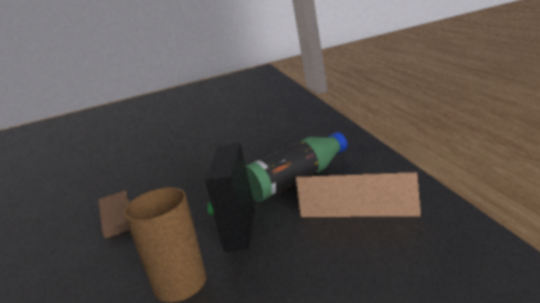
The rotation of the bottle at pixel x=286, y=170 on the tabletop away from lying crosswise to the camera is 35°.
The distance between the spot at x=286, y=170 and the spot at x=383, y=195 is 0.139 m.
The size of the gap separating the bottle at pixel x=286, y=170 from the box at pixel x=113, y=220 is 0.161 m.
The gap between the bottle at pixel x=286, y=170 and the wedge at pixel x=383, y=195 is 0.049 m.
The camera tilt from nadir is 67°.
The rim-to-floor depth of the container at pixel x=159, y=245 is 0.096 m.
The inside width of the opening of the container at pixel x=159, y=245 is 0.060 m.
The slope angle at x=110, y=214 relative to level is 0°.
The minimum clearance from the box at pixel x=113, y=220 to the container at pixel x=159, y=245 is 0.129 m.
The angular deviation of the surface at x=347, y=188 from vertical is 12°.
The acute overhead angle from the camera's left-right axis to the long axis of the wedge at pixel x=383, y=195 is 15°.
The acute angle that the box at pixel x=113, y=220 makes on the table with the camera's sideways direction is 67°.
